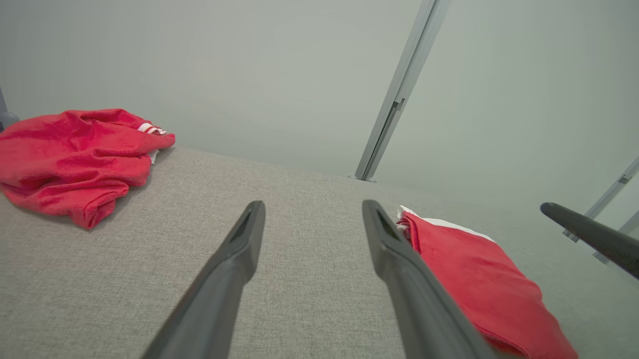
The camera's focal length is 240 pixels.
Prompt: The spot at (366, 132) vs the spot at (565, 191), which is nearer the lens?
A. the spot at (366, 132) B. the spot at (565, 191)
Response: A. the spot at (366, 132)

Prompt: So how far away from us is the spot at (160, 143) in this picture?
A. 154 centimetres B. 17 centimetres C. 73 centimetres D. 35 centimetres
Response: D. 35 centimetres

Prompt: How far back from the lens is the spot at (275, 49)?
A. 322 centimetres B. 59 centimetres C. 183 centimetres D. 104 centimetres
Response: B. 59 centimetres

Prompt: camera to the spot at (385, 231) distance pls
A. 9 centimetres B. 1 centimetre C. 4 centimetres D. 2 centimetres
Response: A. 9 centimetres

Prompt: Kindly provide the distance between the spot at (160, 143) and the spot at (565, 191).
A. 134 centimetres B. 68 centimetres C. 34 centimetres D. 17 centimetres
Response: A. 134 centimetres

